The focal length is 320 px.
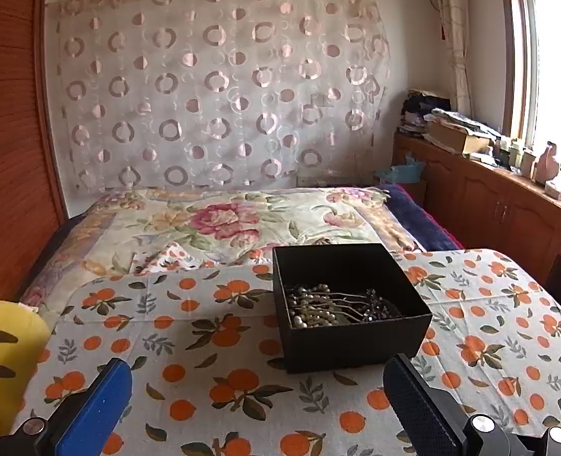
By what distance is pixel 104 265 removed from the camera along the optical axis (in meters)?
0.812

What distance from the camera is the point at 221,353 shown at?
27.1 centimetres

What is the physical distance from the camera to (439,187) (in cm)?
180.9

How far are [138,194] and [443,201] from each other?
1.722m

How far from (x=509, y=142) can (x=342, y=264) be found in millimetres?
1859

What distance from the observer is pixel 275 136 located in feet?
6.926

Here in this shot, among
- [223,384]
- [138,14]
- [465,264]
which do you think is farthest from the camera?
[138,14]

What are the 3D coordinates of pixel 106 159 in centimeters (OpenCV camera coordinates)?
(-118.3, -51.0, 190.3)

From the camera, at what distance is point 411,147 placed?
81.08 inches

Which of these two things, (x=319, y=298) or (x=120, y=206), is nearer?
(x=319, y=298)

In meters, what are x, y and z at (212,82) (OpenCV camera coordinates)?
(-0.418, -0.963, 1.869)

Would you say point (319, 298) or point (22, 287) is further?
point (22, 287)

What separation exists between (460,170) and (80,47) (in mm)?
2497

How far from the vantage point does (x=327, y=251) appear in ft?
1.134

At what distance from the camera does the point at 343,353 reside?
0.247 metres

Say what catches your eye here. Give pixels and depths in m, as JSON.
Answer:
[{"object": "floral bedspread", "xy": [233, 224], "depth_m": 1.160}, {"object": "wooden counter", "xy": [514, 198], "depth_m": 1.216}, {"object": "black open box", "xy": [348, 331], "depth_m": 0.234}]

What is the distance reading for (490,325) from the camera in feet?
0.996

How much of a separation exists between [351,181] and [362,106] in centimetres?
57.3
